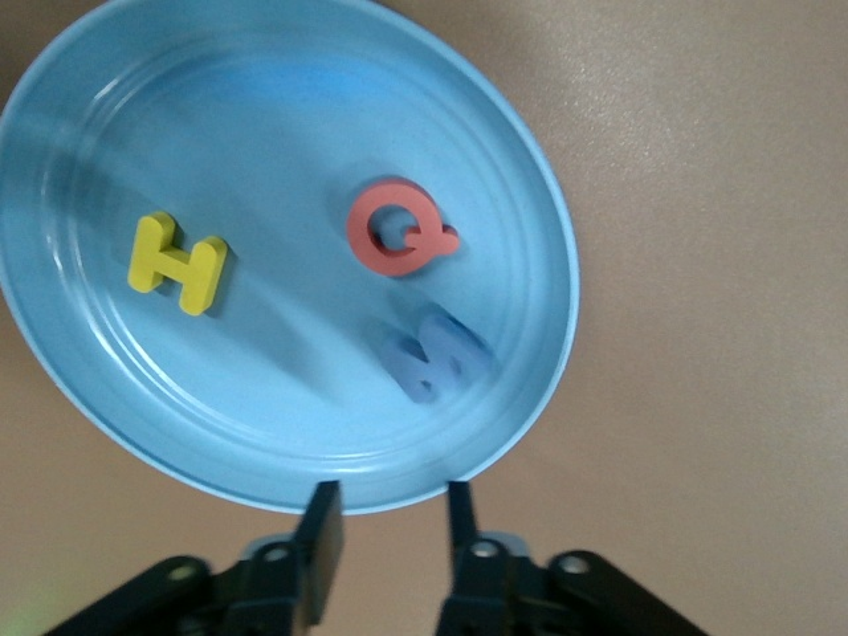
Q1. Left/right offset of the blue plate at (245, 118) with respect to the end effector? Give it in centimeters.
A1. Left: 4.7 centimeters.

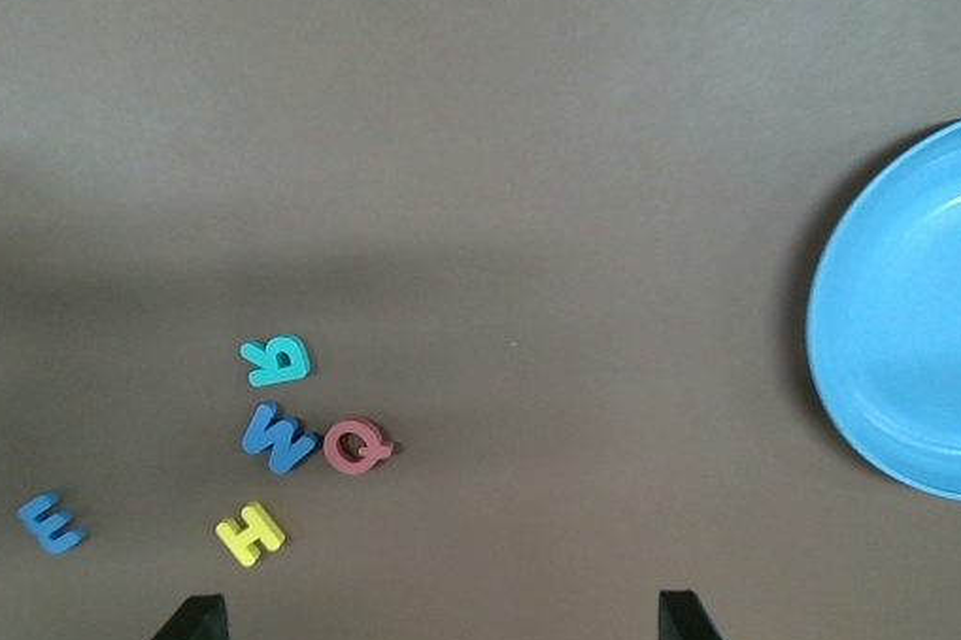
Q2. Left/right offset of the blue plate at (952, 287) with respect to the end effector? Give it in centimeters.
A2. Right: 24.6 centimeters.

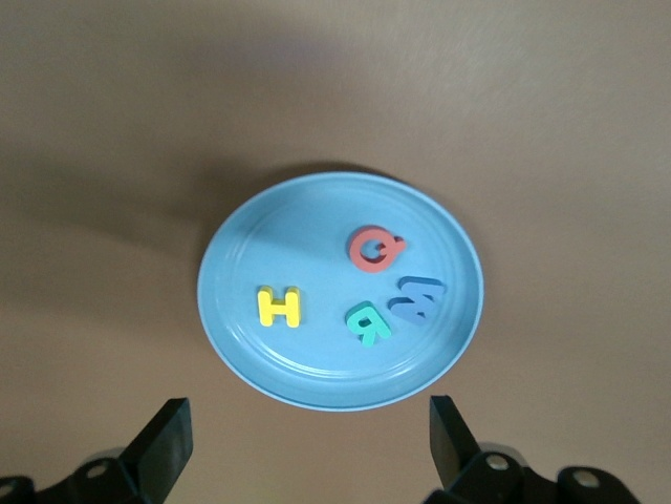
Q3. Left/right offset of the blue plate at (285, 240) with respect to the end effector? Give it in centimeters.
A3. Left: 2.4 centimeters.

